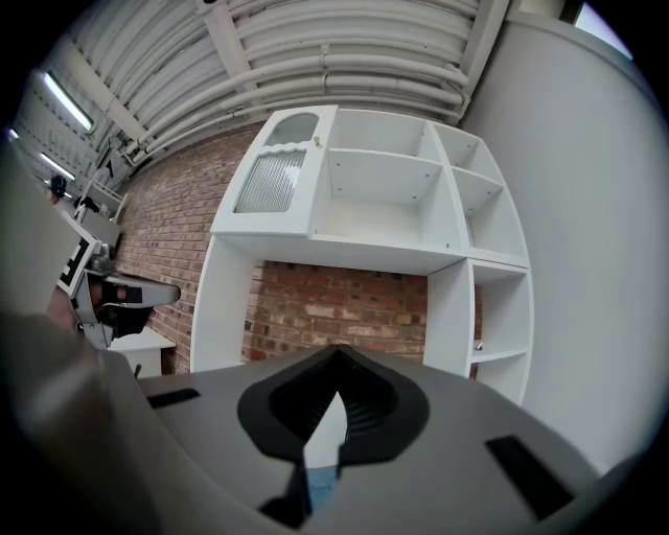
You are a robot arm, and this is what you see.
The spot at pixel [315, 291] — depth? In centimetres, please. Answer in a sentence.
The z-distance from the camera to the spot at pixel [315, 291] is 63.8 centimetres.
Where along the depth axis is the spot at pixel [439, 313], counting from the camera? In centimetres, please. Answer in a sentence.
The spot at pixel [439, 313] appears at a camera distance of 43.8 centimetres.
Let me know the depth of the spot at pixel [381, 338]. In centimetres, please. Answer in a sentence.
The distance from the camera to the spot at pixel [381, 338] is 57.7 centimetres.
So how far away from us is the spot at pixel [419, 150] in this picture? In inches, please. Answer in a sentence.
The camera is separated from the spot at pixel [419, 150] by 22.7 inches.
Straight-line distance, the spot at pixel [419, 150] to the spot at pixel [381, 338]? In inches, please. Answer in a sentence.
The spot at pixel [381, 338] lies at a distance from the spot at pixel [419, 150] of about 33.1 inches.
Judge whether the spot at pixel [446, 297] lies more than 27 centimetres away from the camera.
Yes
